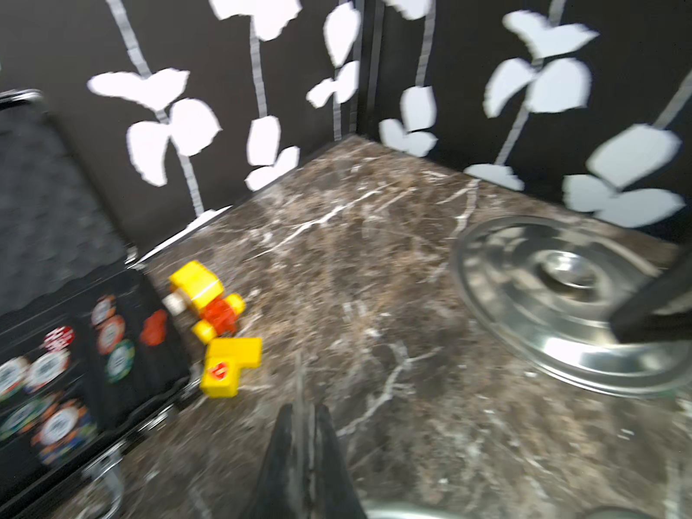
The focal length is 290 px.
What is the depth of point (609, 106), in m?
0.45
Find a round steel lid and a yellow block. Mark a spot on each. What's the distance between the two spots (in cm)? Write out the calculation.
Round steel lid: at (543, 276), depth ≈ 37.5 cm
Yellow block: at (244, 350), depth ≈ 33.2 cm
Gap in the image plane ≈ 38.6 cm
Depth gap = 37.5 − 33.2 = 4.3 cm
Distance = √(gap in the image plane² + depth gap²) = √(38.6² + 4.3²) = 38.8 cm
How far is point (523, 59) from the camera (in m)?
0.49
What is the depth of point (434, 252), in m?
0.44
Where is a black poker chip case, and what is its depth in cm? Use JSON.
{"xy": [42, 357], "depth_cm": 33.3}
